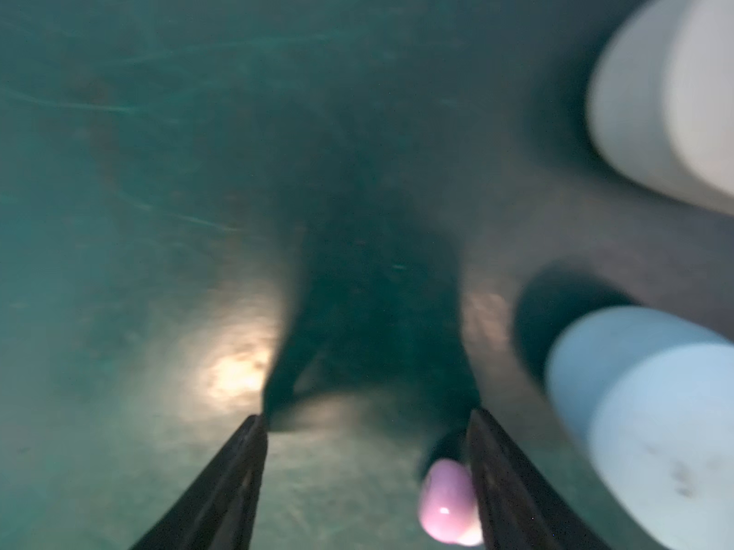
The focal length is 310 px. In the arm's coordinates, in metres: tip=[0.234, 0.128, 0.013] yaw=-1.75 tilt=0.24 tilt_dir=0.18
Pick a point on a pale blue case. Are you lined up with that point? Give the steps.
Pale blue case: at (676, 429)
Spot straight below the gripper: (354, 418)
Offset right in the image: about 0.070 m
Offset up in the image: about 0.022 m (as if seen from straight overhead; perspective puts the point's pixel below the landing spot)
Image right, in the arm's axes = (cos(yaw), sin(yaw)) = (cos(-1.75), sin(-1.75)) = (-0.178, -0.984)
Image up, in the arm's axes = (-sin(yaw), cos(yaw)) = (0.984, -0.178)
Move = offset right * image right + offset up * image up = 0.070 * (-0.178, -0.984) + 0.022 * (0.984, -0.178) = (0.009, -0.073) m
New position = tip + move = (0.234, 0.128) + (0.009, -0.073) = (0.243, 0.055) m
Length of the move = sqrt(0.009^2 + (-0.073)^2) = 0.074 m
Lined up (within 0.02 m)? 0.074 >= 0.02, so no
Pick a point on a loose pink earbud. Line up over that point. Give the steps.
Loose pink earbud: at (445, 500)
Spot straight below the gripper: (354, 418)
Offset right in the image: about 0.027 m
Offset up in the image: about -0.016 m
Image right, in the arm's axes = (cos(yaw), sin(yaw)) = (cos(-1.75), sin(-1.75)) = (-0.178, -0.984)
Image up, in the arm's axes = (-sin(yaw), cos(yaw)) = (0.984, -0.178)
Move = offset right * image right + offset up * image up = 0.027 * (-0.178, -0.984) + (-0.016) * (0.984, -0.178) = (-0.021, -0.024) m
New position = tip + move = (0.234, 0.128) + (-0.021, -0.024) = (0.213, 0.104) m
Length of the move = sqrt((-0.021)^2 + (-0.024)^2) = 0.032 m
Lined up already (within 0.02 m)? 0.032 >= 0.02, so no
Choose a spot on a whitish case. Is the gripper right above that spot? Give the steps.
Whitish case: at (699, 104)
Spot straight below the gripper: (354, 418)
Offset right in the image: about 0.061 m
Offset up in the image: about 0.081 m
Image right, in the arm's axes = (cos(yaw), sin(yaw)) = (cos(-1.75), sin(-1.75)) = (-0.178, -0.984)
Image up, in the arm's axes = (-sin(yaw), cos(yaw)) = (0.984, -0.178)
Move = offset right * image right + offset up * image up = 0.061 * (-0.178, -0.984) + 0.081 * (0.984, -0.178) = (0.069, -0.074) m
New position = tip + move = (0.234, 0.128) + (0.069, -0.074) = (0.303, 0.054) m
Length of the move = sqrt(0.069^2 + (-0.074)^2) = 0.101 m
Lined up (within 0.02 m)? 0.101 >= 0.02, so no
